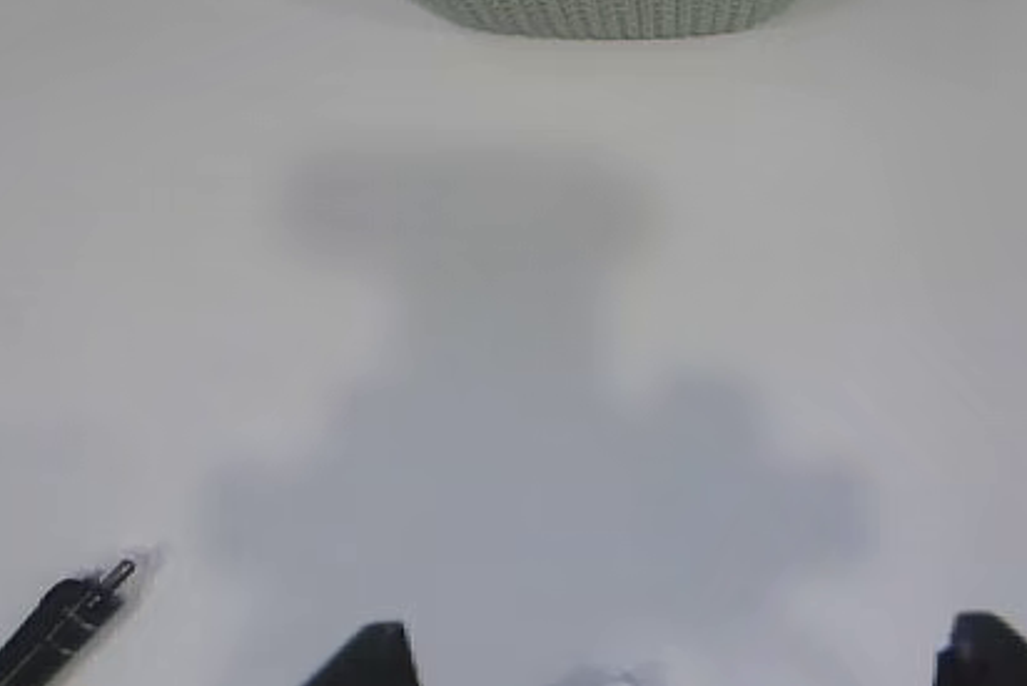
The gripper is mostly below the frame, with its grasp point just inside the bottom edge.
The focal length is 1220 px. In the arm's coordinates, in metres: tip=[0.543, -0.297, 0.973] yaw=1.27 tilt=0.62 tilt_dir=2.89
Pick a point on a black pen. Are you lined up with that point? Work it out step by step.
Black pen: pixel (68, 617)
Spot straight below the gripper: (683, 640)
Offset right in the image: about -0.151 m
Offset up in the image: about 0.007 m
Image right, in the arm's axes = (cos(yaw), sin(yaw)) = (cos(1.27), sin(1.27)) = (0.296, 0.955)
Image up, in the arm's axes = (-sin(yaw), cos(yaw)) = (-0.955, 0.296)
Move = offset right * image right + offset up * image up = -0.151 * (0.296, 0.955) + 0.007 * (-0.955, 0.296) = (-0.051, -0.142) m
Target = tip + move = (0.543, -0.297) + (-0.051, -0.142) = (0.492, -0.439) m
Length of the move = sqrt((-0.051)^2 + (-0.142)^2) = 0.151 m
Lined up (within 0.02 m)? 0.151 >= 0.02, so no
